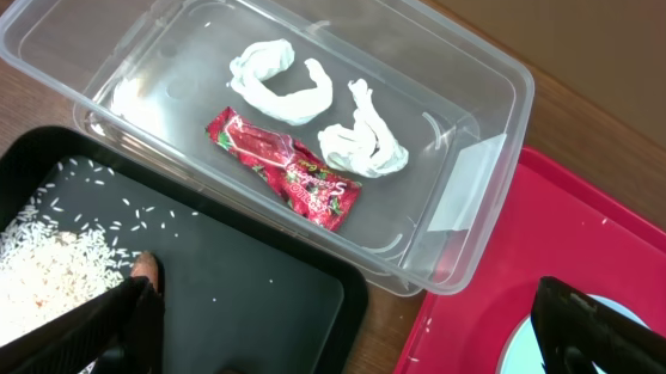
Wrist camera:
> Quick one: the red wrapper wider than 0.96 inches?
yes
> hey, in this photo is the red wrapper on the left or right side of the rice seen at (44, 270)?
right
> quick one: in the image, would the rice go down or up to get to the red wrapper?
up
